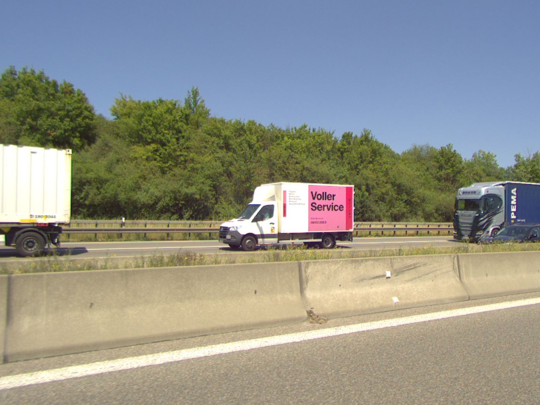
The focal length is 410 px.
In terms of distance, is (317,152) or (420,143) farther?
(420,143)

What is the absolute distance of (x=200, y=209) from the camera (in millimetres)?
36381

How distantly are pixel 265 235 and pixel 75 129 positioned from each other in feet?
91.4

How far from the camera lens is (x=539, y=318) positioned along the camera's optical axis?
18.9 feet

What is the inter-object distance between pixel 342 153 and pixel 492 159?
41397mm

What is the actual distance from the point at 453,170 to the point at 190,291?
63720mm

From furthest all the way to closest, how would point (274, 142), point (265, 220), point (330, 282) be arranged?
point (274, 142) > point (265, 220) > point (330, 282)

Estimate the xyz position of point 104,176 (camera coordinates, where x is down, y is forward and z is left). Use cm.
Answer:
(-193, 3330, 1300)

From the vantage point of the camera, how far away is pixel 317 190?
20344 mm

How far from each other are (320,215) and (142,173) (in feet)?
71.7

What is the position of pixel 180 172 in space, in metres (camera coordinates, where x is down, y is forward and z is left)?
(-2.56, 37.92, 8.04)

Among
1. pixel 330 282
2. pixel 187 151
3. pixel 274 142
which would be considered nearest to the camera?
pixel 330 282

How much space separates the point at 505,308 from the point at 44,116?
39650 mm

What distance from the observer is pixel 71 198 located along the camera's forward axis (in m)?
15.9

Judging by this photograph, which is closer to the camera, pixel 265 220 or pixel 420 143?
pixel 265 220

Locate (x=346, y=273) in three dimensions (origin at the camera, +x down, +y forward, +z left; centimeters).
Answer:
(107, 635, -120)

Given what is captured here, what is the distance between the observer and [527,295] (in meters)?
7.45

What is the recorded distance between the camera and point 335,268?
6273 mm

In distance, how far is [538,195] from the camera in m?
28.7

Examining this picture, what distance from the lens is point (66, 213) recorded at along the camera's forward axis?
51.4 feet

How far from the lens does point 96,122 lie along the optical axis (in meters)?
41.7

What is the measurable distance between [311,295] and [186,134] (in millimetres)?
38529

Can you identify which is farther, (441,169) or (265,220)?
(441,169)
